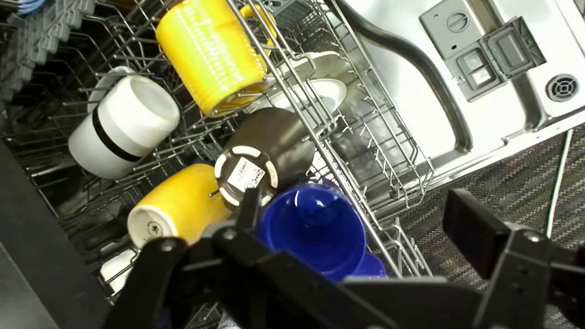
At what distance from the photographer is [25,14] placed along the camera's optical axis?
1.149 feet

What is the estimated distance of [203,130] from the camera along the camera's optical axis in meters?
0.436

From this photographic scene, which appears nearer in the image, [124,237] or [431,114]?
[124,237]

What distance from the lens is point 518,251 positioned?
103 millimetres

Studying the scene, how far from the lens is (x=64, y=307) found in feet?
0.734

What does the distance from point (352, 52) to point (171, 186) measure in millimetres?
521

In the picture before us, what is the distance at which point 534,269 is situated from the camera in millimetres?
91

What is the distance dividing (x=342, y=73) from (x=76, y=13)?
512mm

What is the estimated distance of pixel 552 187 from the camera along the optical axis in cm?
88.6

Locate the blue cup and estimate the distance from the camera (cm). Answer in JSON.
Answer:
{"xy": [310, 229], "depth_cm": 40.8}

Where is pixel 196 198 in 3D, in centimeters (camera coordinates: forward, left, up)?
(35.5, 10.2, -3.5)

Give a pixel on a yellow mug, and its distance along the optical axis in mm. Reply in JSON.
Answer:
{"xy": [212, 56], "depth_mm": 320}

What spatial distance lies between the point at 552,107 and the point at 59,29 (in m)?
0.781

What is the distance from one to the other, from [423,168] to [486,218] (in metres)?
0.654

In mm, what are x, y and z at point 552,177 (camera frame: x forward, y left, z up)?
(881, -683, -32)

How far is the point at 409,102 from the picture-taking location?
0.723 meters

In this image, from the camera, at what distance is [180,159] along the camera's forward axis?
0.444 meters

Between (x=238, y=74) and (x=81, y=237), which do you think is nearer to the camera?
(x=238, y=74)

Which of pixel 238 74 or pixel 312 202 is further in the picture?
pixel 312 202
